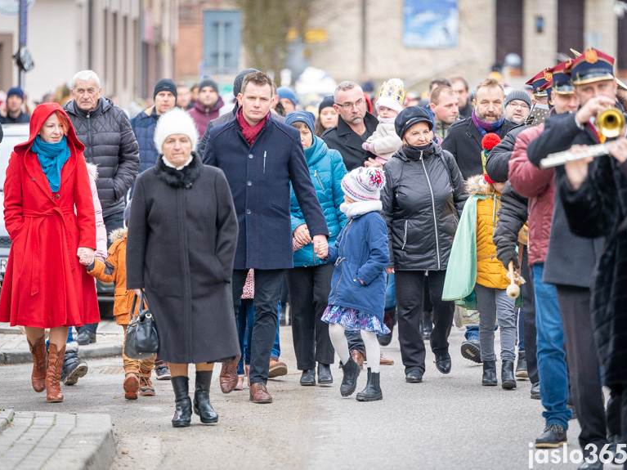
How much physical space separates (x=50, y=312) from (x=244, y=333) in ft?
6.66

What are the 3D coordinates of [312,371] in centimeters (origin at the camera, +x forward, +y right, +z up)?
(1903, -1, -104)

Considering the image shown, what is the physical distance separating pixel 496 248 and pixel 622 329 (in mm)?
6182

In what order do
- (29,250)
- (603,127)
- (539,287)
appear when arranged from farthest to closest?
(29,250)
(539,287)
(603,127)

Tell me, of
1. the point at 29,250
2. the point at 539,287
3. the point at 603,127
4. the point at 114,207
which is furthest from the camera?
the point at 114,207

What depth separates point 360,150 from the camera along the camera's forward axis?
21765 mm

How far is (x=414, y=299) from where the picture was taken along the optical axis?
19.2 meters

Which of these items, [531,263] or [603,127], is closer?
[603,127]

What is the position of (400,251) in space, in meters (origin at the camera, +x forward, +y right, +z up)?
(19.23, 0.68, -0.13)

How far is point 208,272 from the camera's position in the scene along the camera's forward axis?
1520cm

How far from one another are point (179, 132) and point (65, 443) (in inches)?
112

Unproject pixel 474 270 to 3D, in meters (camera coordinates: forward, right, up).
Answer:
(18.87, 1.22, -0.27)

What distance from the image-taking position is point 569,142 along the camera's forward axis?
40.8 feet

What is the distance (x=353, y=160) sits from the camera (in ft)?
71.4

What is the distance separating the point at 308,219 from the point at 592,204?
6332mm

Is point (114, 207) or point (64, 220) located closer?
point (64, 220)

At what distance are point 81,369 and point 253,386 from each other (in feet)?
6.20

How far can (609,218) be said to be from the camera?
11414mm

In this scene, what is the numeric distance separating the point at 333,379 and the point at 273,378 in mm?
477

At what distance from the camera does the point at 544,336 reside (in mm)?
13742

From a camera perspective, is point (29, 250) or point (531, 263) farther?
point (29, 250)

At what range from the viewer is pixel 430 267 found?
19.2 meters

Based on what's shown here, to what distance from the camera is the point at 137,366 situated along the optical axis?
58.4 ft
